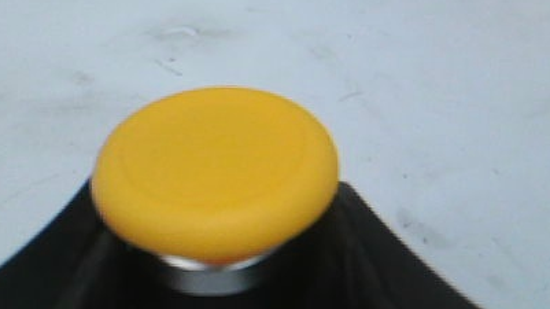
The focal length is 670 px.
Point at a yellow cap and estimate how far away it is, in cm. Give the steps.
Position in the image: (213, 176)
Edge pixels: (92, 175), (336, 175)
Span in pixels = 336 - 92 = 244 px
Physical span ≈ 3.8 cm
Depth = focal length × physical span / span in pixels = 670 × 3.8 / 244 = 10.4 cm
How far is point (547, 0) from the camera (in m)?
0.286
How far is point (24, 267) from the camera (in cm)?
8.5
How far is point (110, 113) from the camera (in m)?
0.211
